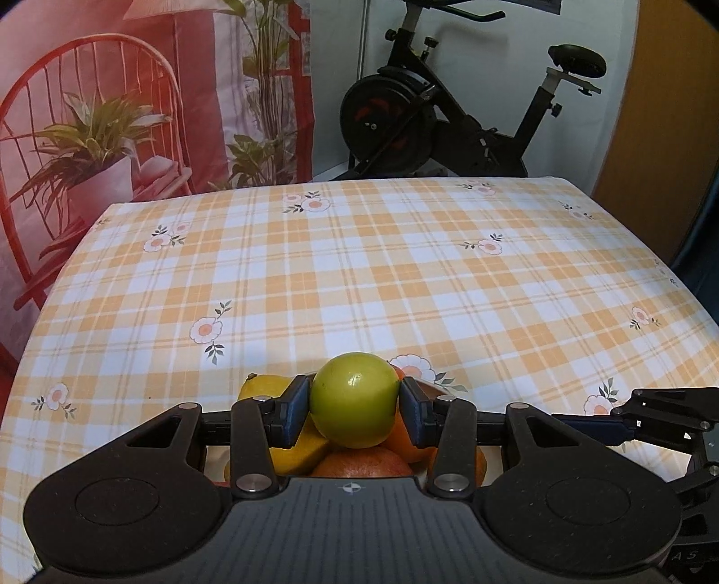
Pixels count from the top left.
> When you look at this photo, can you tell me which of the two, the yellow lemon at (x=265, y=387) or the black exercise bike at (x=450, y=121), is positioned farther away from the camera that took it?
Farther: the black exercise bike
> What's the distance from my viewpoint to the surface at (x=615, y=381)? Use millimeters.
Roughly 238 millimeters.
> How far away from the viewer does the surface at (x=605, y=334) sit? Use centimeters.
27.8 centimeters.
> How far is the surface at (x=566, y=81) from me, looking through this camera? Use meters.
Looks like 0.911 meters.
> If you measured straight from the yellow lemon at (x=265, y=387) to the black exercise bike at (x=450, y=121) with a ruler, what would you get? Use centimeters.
About 127.6 centimeters.
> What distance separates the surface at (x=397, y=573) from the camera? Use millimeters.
I'd estimate 38 millimeters.
